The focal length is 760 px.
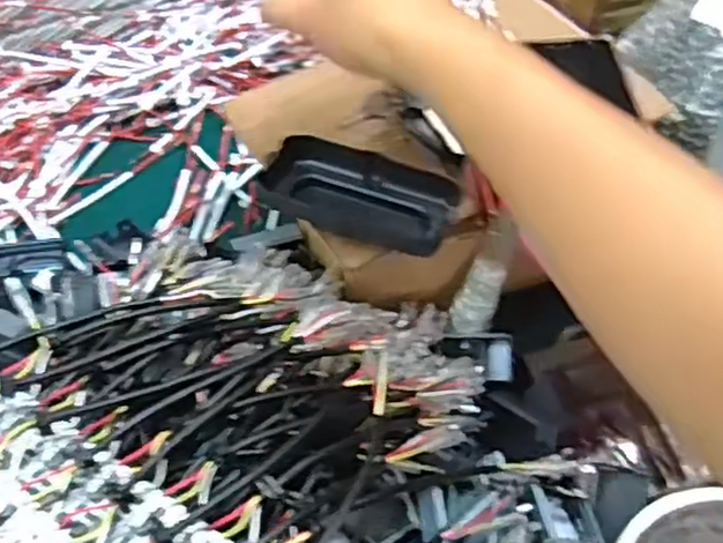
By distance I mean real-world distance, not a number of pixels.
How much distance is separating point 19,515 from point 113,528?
3.6 centimetres

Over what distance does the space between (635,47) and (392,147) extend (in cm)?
22.7

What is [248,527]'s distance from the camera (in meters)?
0.30

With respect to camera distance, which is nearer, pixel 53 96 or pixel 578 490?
pixel 578 490

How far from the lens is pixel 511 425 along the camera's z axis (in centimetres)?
44.1

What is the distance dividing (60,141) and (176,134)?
91mm

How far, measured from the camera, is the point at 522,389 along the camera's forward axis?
1.455ft

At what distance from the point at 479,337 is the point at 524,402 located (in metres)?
0.05

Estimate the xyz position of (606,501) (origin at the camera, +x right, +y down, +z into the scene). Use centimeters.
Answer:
(13.0, 12.2, 40.1)

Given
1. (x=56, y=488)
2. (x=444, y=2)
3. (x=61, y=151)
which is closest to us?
(x=56, y=488)

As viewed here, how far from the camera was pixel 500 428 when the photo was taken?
1.461 ft

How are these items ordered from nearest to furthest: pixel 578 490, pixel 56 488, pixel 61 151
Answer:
pixel 56 488, pixel 578 490, pixel 61 151

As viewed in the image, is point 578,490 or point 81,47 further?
point 81,47

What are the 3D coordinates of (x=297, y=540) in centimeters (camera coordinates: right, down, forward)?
(-2.6, 10.8, 30.4)

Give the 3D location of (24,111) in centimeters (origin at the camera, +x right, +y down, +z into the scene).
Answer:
(-27.5, -13.1, 62.0)

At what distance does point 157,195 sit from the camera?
23.46 inches

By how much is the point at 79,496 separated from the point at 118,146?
15.17 inches

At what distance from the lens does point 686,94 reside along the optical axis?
556 millimetres

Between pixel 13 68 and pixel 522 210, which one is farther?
pixel 13 68

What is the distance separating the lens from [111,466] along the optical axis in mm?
311

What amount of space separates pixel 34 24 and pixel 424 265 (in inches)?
16.65

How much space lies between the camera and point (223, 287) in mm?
423

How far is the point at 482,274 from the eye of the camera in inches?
18.31
